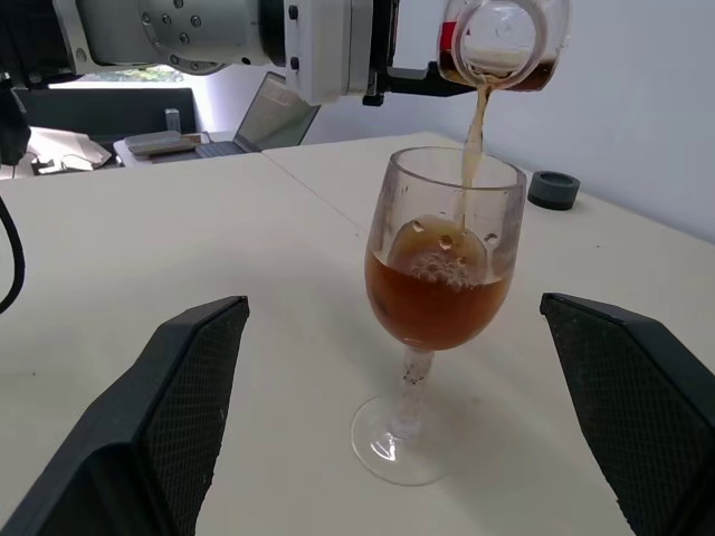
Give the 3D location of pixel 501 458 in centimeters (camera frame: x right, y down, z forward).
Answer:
(9.2, 11.4, 26.4)

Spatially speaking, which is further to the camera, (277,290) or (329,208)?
(329,208)

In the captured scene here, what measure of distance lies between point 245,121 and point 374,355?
39.48 inches

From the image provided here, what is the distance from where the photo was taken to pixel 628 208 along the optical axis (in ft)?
2.119

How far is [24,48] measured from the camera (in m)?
0.225

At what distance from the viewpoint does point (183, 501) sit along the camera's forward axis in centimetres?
6.6

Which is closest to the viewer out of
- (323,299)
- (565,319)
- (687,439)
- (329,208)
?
(687,439)

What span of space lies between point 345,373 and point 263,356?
0.062 metres

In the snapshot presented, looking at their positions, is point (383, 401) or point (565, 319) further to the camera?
point (383, 401)

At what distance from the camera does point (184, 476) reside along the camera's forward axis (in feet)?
0.218

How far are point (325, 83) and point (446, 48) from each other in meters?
0.053

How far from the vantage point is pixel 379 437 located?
0.272 m

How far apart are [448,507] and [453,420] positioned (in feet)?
0.196

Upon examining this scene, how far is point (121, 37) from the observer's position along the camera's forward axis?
23.8 cm

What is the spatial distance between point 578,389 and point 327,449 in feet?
0.656

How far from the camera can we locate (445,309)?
18.6 centimetres

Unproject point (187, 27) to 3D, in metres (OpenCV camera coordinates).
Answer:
(-0.085, -0.128, 0.231)

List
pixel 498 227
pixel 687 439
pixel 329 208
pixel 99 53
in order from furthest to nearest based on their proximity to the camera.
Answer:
pixel 329 208, pixel 99 53, pixel 498 227, pixel 687 439

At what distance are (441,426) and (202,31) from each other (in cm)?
26.9

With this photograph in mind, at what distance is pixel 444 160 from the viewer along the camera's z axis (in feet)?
0.646

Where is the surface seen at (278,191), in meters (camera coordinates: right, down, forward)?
(-0.096, -0.107, 0.607)

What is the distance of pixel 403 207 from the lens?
0.595 feet

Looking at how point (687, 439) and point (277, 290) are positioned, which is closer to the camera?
point (687, 439)
